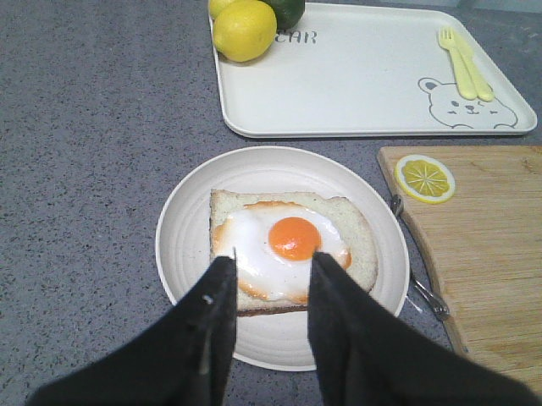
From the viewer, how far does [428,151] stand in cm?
42.9

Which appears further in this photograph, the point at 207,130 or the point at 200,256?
the point at 207,130

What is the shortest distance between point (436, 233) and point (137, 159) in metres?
0.278

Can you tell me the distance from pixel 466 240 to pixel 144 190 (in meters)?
0.285

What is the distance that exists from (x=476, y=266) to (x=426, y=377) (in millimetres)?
323

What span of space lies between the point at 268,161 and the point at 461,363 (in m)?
0.327

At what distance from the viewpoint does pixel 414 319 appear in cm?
32.6

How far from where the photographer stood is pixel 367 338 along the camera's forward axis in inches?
2.95

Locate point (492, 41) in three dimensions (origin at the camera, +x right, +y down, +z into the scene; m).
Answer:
(0.335, -0.216, 0.636)

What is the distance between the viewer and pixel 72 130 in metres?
0.399

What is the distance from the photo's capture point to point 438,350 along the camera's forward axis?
2.81 inches

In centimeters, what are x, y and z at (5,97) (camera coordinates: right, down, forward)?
(-26.4, -8.6, 41.4)

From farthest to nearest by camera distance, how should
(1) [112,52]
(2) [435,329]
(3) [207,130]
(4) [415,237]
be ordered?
(1) [112,52], (3) [207,130], (4) [415,237], (2) [435,329]

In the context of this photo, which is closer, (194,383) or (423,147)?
(194,383)

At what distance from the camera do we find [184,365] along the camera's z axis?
0.066 m

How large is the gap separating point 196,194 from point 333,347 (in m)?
0.277

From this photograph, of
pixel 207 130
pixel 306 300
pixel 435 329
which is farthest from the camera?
pixel 207 130

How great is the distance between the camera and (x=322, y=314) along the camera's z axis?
4.00 inches

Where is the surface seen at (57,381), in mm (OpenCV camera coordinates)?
(-32, 29, 62)

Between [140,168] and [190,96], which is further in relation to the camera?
[190,96]

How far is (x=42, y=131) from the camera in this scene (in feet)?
1.289

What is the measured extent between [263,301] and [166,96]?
25.7 cm

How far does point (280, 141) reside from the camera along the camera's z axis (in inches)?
17.00
